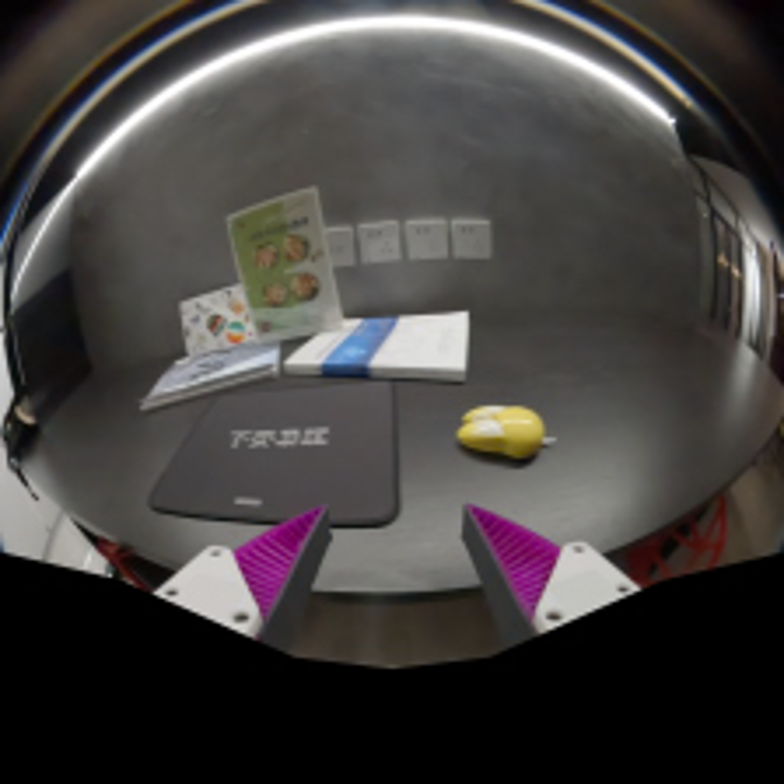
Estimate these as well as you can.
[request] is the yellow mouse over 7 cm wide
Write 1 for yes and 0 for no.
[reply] 0
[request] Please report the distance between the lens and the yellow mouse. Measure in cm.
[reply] 29.2 cm
